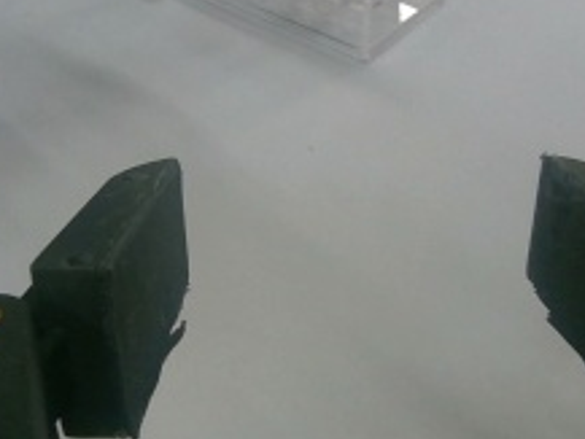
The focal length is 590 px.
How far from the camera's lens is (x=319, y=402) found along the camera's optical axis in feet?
0.641

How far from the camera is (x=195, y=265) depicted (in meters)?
0.235

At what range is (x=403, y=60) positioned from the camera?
1.036 ft

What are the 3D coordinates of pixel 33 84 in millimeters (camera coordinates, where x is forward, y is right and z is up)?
(319, -139, 73)

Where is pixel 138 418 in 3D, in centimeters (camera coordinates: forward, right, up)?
(7.9, -2.0, -2.6)

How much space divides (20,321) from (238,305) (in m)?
0.154

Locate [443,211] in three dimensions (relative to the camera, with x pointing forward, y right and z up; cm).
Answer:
(24.5, 6.4, 0.3)

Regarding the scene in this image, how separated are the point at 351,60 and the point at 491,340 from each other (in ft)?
0.579

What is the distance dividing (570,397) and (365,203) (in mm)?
108

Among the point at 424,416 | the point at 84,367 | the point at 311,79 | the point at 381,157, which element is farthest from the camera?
the point at 311,79

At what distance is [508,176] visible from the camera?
0.255 m

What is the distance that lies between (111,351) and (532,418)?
15.8 cm

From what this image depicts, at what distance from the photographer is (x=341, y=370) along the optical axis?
202mm

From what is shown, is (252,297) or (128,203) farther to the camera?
(252,297)

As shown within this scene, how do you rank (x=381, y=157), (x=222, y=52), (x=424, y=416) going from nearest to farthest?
1. (x=424, y=416)
2. (x=381, y=157)
3. (x=222, y=52)

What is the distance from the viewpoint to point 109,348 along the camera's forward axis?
0.073 meters

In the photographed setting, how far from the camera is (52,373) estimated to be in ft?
0.233

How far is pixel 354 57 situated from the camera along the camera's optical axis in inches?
12.58

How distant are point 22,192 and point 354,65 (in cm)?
17.6

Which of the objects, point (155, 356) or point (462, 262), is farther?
point (462, 262)

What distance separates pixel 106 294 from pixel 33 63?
304mm

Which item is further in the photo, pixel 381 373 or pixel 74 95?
pixel 74 95

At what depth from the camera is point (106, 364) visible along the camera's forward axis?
2.91 inches
